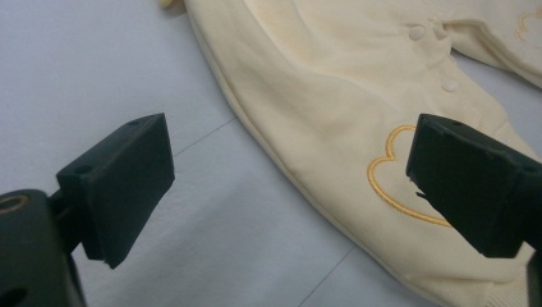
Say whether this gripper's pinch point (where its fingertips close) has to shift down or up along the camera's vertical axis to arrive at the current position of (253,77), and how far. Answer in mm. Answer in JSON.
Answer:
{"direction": "up", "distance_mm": 37}

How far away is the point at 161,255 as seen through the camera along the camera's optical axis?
0.122 meters

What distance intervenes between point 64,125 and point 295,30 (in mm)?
148

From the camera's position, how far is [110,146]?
71 millimetres

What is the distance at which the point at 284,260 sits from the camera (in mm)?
127

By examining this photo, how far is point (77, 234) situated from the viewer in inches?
2.45

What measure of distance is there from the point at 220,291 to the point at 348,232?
0.063 meters

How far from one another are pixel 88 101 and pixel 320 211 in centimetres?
13.9

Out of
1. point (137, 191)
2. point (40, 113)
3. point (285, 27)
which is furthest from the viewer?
point (285, 27)

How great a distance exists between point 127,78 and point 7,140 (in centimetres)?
6.6

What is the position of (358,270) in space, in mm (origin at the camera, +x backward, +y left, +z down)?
(-129, -41, 54)

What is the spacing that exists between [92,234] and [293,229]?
0.090m

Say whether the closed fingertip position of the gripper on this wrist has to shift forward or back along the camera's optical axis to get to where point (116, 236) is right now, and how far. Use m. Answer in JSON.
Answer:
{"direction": "back", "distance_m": 0.040}

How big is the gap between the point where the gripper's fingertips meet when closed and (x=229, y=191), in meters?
0.047

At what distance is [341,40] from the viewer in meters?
0.190

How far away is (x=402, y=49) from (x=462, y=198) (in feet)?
0.469

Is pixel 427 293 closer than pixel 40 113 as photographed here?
Yes

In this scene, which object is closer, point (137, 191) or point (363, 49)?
point (137, 191)

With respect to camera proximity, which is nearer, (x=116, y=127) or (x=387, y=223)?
(x=387, y=223)

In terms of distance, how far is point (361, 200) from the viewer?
0.127 m

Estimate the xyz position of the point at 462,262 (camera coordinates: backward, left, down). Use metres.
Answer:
(-0.113, -0.079, 0.045)

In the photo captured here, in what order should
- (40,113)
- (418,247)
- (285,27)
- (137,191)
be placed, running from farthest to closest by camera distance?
(285,27), (40,113), (418,247), (137,191)

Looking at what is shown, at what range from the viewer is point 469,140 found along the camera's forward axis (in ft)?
0.233

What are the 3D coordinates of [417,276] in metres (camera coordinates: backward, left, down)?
(-0.118, -0.062, 0.053)

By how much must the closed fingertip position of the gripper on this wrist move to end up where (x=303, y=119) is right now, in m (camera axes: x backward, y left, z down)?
(-0.036, -0.012, -0.013)

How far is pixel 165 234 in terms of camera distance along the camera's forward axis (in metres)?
0.126

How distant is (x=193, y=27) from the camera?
0.176 meters
